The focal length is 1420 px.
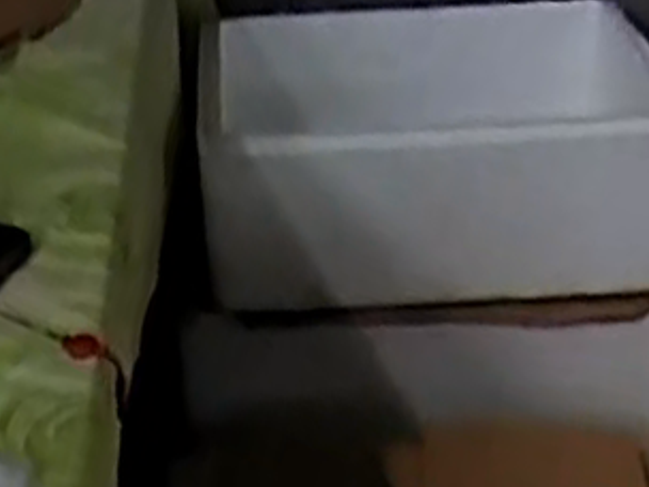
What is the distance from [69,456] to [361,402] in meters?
0.565

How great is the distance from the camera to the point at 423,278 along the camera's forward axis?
110.0 centimetres

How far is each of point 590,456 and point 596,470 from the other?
0.88 inches

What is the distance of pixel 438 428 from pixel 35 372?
0.540m

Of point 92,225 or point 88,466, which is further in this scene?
point 92,225

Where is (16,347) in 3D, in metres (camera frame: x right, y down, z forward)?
(-0.133, 0.045, 0.612)

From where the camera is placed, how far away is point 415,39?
1.240 metres

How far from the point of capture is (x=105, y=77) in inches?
32.46

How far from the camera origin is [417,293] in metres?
1.111

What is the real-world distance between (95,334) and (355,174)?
441 mm

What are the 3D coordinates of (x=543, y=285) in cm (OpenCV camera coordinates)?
(17.1, 3.2, 111.7)

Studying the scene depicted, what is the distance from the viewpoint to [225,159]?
40.24 inches

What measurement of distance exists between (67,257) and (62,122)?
128 mm

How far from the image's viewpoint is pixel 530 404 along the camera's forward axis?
114.8cm

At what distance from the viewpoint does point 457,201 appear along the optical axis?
1.061m

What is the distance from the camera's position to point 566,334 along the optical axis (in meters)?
1.140

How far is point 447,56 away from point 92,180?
0.594m

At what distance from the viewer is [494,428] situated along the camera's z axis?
109.7 cm

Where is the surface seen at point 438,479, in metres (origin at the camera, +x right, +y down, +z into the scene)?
(0.081, 0.167, 1.017)
